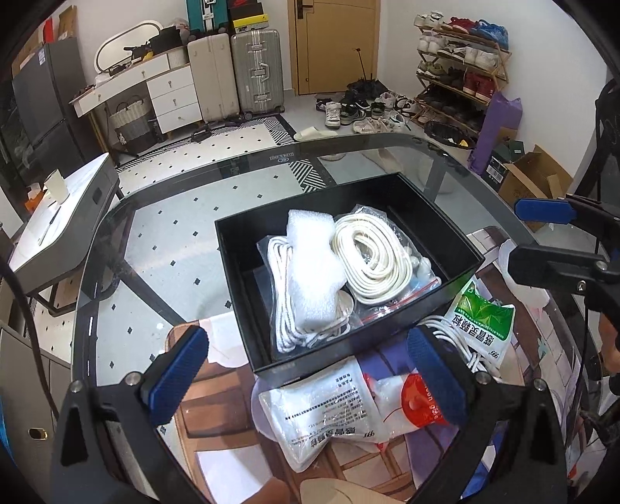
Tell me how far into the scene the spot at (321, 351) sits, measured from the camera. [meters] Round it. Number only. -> 0.12
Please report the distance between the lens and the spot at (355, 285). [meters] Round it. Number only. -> 0.19
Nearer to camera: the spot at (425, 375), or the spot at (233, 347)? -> spot at (425, 375)
